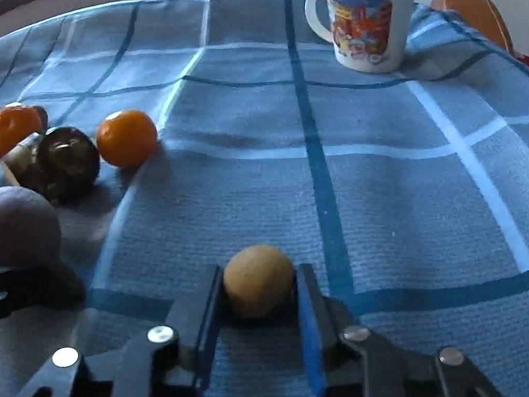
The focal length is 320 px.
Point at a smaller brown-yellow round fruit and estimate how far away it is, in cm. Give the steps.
Position in the image: (258, 281)
Opposite edges: (231, 302), (284, 254)
Size in the image = sqrt((284 - 231)^2 + (302 - 254)^2) = 72 px
Physical size: about 2.6 cm
Depth = focal length * physical size / size in the image = 320 * 2.6 / 72 = 11.6 cm
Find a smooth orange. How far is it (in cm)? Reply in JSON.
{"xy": [127, 135], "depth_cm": 17.0}
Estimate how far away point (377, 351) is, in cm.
6.8
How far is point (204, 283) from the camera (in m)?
0.105
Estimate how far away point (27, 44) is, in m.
0.368
